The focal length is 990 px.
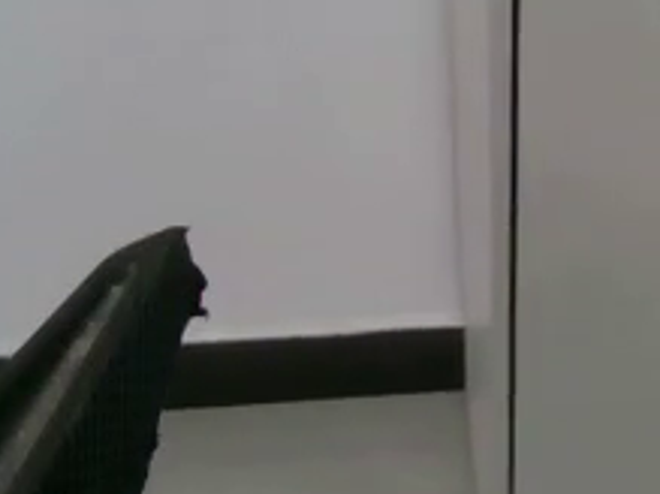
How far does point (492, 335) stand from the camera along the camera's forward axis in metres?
0.46

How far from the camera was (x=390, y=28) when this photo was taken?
64.6 cm

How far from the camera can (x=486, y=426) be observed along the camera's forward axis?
0.54 metres

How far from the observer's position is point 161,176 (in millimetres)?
715

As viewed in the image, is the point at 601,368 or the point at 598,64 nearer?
the point at 598,64

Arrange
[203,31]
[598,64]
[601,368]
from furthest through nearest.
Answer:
[203,31], [601,368], [598,64]

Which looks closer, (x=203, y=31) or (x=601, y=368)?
(x=601, y=368)

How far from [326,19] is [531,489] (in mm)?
324

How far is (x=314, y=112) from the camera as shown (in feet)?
2.23

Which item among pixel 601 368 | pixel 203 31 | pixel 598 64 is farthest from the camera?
pixel 203 31

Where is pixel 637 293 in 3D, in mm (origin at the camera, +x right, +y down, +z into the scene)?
(146, 22, 449)

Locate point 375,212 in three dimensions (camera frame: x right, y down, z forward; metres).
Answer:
(0.035, -0.025, 0.723)

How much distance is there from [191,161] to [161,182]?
2.8 cm

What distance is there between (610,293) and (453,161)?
0.26 meters

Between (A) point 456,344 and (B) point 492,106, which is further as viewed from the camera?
(A) point 456,344

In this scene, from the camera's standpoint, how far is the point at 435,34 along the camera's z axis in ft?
2.09

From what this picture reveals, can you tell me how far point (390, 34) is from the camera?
2.129 ft

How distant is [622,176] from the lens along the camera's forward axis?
16.19 inches

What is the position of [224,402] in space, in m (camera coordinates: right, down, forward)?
(-0.082, 0.126, 0.810)

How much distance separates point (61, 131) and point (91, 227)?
0.07 metres

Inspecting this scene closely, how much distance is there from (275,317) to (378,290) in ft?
0.27

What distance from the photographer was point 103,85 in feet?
2.23

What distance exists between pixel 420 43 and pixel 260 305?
0.799 ft
